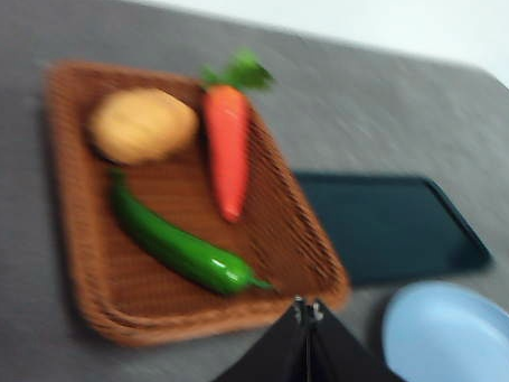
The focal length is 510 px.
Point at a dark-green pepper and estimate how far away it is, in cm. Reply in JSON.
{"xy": [178, 247], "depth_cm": 38.4}
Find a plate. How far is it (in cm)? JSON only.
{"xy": [468, 352], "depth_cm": 49.4}
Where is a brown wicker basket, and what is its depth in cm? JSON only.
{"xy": [82, 269], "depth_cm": 31.0}
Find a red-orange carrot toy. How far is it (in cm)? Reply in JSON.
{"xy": [227, 149], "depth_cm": 47.6}
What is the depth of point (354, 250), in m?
0.53
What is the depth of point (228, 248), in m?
0.44
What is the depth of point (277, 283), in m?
0.43
